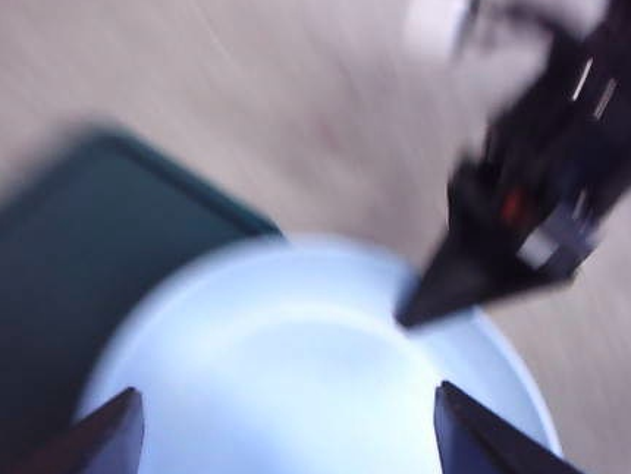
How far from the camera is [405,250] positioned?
0.398 metres

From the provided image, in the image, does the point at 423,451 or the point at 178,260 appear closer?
the point at 423,451

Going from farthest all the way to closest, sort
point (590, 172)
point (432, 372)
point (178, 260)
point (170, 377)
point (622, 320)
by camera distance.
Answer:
point (622, 320)
point (178, 260)
point (432, 372)
point (170, 377)
point (590, 172)

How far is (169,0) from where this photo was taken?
49.5 cm

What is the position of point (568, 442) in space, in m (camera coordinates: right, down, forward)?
(0.131, 0.106, 0.349)

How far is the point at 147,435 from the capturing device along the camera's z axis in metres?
0.299

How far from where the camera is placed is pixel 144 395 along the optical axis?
0.296 m

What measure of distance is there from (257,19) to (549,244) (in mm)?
330

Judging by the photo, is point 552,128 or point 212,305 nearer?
point 552,128

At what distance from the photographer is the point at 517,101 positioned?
25.0 centimetres

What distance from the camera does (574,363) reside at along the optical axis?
1.237ft

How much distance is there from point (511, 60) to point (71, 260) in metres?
0.350

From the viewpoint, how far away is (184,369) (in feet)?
1.005

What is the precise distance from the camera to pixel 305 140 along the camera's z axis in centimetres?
43.6

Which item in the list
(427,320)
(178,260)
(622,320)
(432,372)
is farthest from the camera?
(622,320)

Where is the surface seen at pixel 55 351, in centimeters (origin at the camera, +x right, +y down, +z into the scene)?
(-12.8, 5.6, 32.4)

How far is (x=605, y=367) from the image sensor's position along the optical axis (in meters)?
0.379

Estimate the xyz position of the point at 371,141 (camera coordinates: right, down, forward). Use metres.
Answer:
(0.038, -0.064, 0.444)

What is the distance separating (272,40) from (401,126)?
11.7 cm

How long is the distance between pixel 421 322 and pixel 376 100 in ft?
0.786

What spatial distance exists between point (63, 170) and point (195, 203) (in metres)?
0.080

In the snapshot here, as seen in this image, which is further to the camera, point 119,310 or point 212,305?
point 119,310

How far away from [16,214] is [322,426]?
0.204 m
